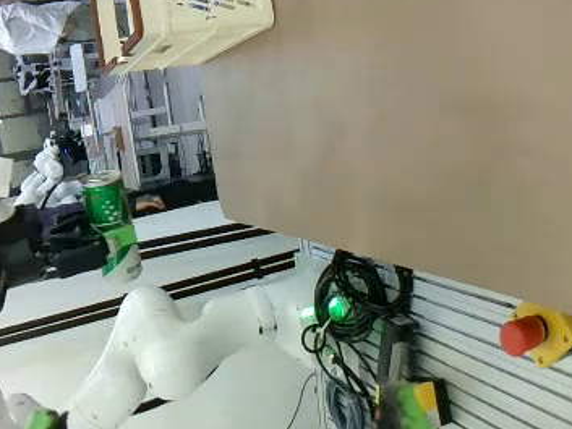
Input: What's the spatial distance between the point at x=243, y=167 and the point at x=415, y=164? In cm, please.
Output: About 50.2 centimetres apart.
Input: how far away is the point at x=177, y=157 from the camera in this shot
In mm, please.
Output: 4009 millimetres from the camera.
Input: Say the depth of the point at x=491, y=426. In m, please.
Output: I'd say 0.742 metres.
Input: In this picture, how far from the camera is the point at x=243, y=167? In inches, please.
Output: The camera is 41.6 inches from the point at x=243, y=167.
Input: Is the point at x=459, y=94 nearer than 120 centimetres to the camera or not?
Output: Yes
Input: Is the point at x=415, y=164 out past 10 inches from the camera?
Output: Yes
